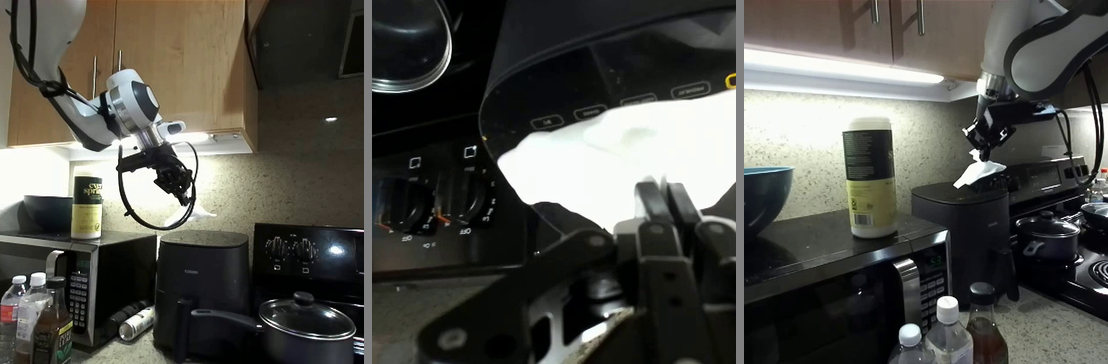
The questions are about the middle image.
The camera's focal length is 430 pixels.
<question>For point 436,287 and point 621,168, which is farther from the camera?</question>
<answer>Point 436,287.</answer>
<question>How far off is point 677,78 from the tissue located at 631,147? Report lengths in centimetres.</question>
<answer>Approximately 8.1cm.</answer>
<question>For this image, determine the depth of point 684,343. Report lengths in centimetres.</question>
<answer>Approximately 7.4cm.</answer>
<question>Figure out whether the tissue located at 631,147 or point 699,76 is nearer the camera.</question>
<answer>The tissue located at 631,147.</answer>
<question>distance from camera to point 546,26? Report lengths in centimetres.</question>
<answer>Approximately 27.2cm.</answer>
